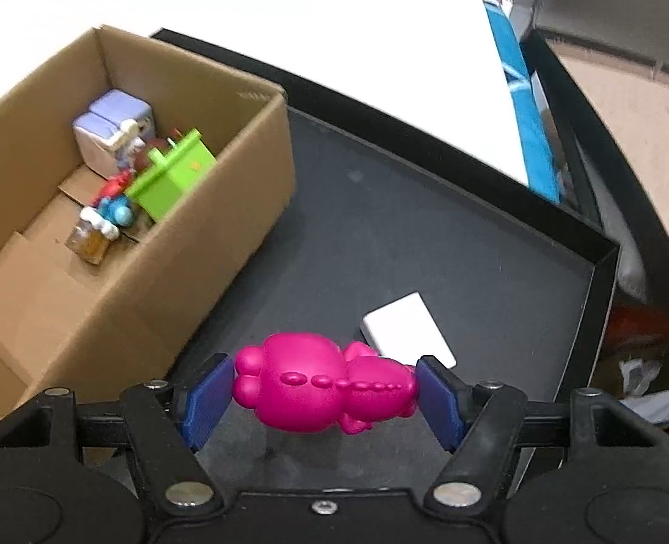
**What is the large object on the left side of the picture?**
An open cardboard box

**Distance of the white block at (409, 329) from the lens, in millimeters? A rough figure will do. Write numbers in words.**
Two hundred fifty-seven millimetres.

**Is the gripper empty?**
No, the gripper is holding a bright pink object.

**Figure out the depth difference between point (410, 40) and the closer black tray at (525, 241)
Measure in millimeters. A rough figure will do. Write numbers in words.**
Ninety-seven millimetres.

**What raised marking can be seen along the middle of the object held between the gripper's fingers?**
A row of raised oval bumps runs along its middle.

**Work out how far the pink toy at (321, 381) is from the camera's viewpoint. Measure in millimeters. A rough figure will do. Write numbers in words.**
One hundred thirty-seven millimetres.

